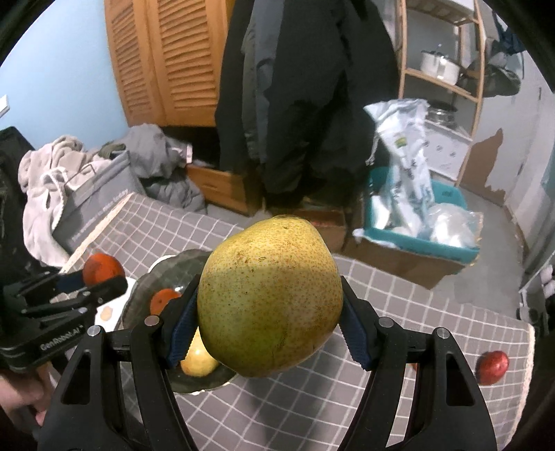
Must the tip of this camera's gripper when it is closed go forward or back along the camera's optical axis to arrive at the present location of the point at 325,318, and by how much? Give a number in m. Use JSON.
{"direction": "back", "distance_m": 0.052}

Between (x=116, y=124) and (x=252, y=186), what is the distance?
2.828 feet

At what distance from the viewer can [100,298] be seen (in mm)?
123

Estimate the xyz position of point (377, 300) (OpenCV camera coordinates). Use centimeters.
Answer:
(17.9, 12.4, 30.2)

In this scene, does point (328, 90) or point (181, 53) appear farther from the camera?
point (181, 53)

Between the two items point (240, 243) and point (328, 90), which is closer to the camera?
point (240, 243)

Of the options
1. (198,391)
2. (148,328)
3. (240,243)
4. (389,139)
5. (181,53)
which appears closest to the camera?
(148,328)

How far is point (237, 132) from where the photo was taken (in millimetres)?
579

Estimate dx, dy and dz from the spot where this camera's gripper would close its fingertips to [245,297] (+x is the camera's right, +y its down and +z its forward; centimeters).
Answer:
(-1.0, -1.0, -5.5)

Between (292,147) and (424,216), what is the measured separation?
0.39 meters

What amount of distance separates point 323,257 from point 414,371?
1.071ft

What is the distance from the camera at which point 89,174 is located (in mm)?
419

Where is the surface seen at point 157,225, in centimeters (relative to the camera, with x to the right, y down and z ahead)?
(-26.3, 0.1, 46.1)

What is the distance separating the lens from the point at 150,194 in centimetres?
80.5

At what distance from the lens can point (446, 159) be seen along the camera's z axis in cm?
49.6

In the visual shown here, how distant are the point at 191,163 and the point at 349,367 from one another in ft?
3.19

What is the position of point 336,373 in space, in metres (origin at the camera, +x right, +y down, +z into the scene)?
(0.094, 0.205, 0.233)

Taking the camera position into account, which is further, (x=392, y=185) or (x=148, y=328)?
(x=392, y=185)

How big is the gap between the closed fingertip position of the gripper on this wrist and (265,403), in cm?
20.2

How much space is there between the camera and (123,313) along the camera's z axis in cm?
30.9

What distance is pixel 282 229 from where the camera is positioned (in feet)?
0.30

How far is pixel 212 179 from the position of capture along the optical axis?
0.90m

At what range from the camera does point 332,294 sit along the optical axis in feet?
0.27

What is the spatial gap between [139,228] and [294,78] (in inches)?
19.91

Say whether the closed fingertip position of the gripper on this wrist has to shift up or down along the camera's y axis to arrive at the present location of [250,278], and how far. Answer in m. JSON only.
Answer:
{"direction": "up", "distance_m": 0.017}

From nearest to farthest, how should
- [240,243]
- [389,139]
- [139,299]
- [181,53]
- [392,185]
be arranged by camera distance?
1. [240,243]
2. [139,299]
3. [389,139]
4. [392,185]
5. [181,53]
